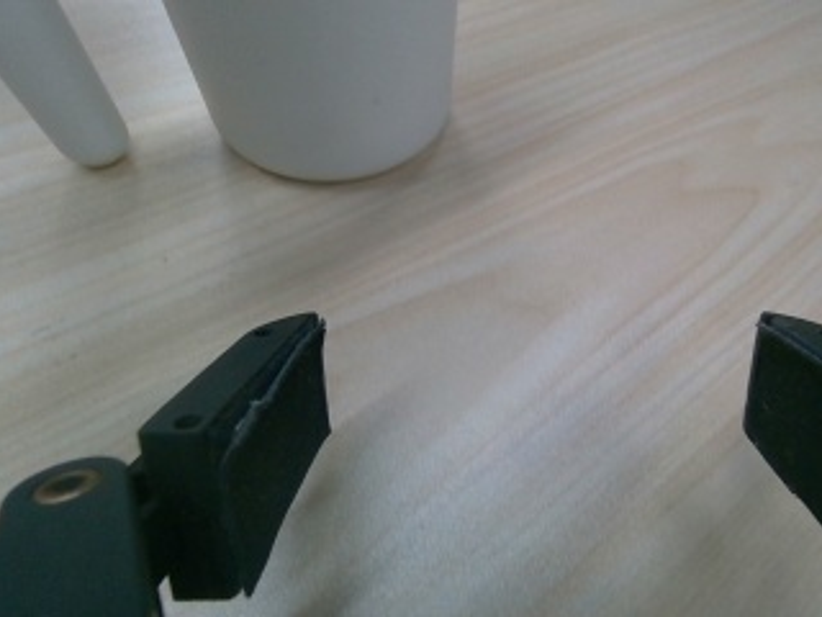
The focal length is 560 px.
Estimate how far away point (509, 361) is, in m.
0.132
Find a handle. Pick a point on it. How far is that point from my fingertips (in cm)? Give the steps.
Where the fingertips would meet: at (530, 345), depth ≈ 11.4 cm
Handle: at (50, 78), depth ≈ 12.8 cm
Forward = object depth − fingertip depth = 12.8 − 11.4 = 1.4 cm
Right of the fingertips ≈ -11.0 cm
Down from the fingertips ≈ -6.1 cm
Straight-line distance = √(forward² + right² + down²) = √(1.4² + (-11.0)² + (-6.1)²) = 12.7 cm
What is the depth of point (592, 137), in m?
0.178
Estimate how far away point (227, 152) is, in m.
0.161
